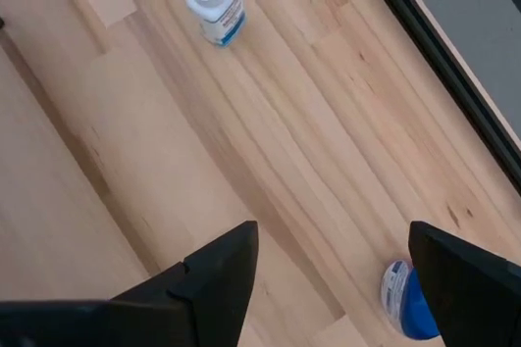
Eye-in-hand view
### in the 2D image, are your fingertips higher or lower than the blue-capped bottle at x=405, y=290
Higher

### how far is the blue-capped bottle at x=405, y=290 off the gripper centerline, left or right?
Right: 78 millimeters

